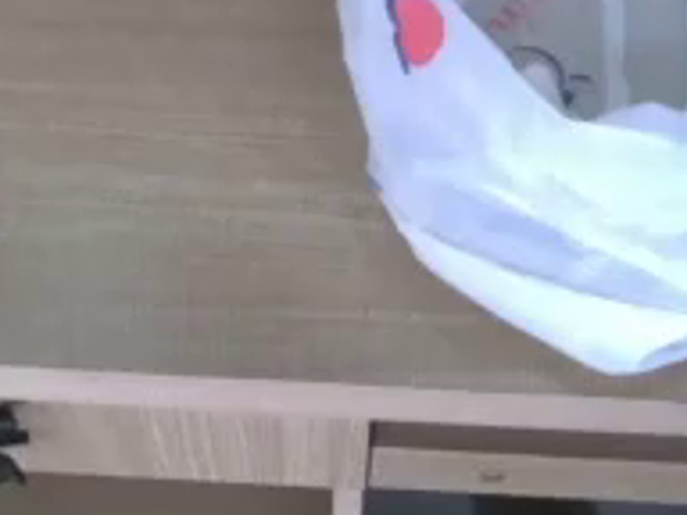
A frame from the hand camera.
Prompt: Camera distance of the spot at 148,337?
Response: 41.2 centimeters

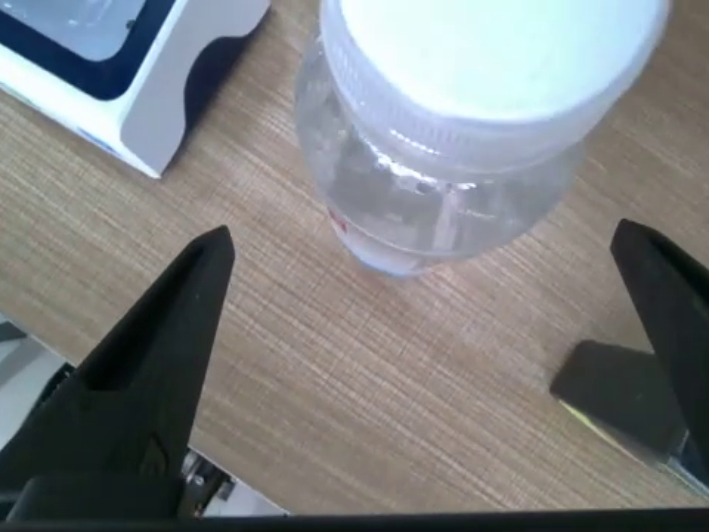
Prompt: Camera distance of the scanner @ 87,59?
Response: 19.5 centimeters

